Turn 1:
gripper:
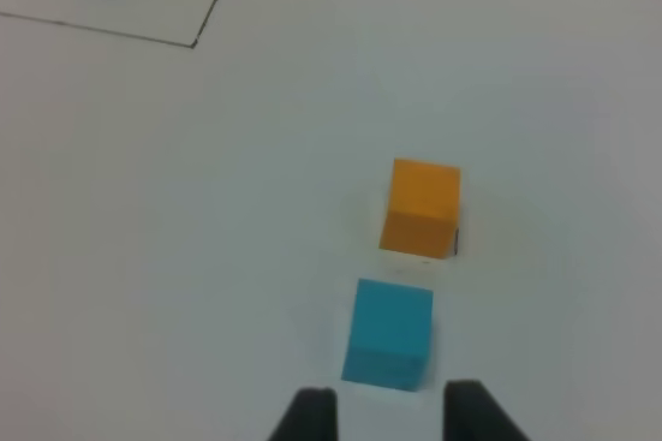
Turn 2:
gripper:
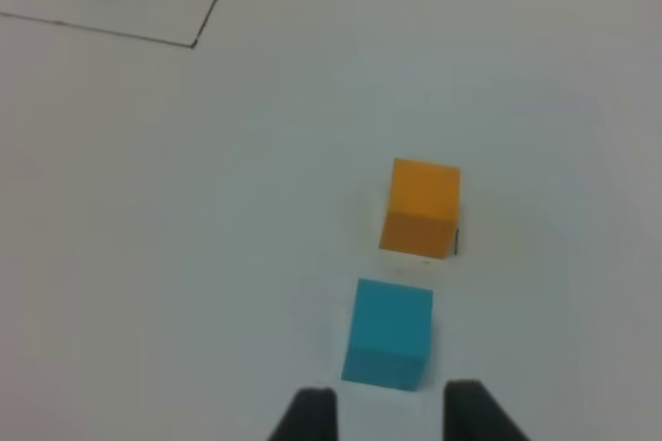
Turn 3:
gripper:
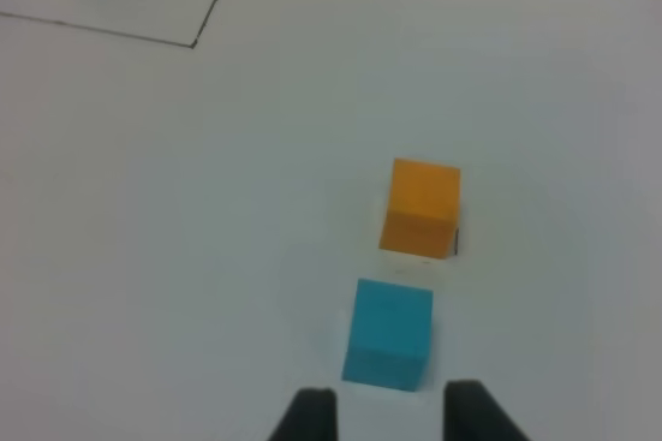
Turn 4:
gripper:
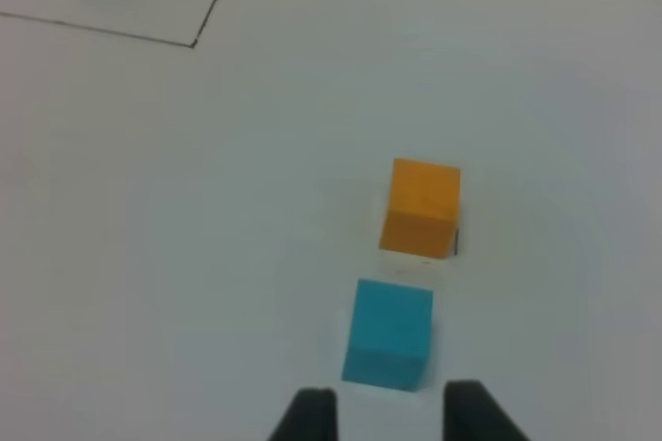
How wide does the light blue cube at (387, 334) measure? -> 0.040 m.
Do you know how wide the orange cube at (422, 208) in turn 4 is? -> 0.041 m.
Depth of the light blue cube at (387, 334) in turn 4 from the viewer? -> 0.361 m.
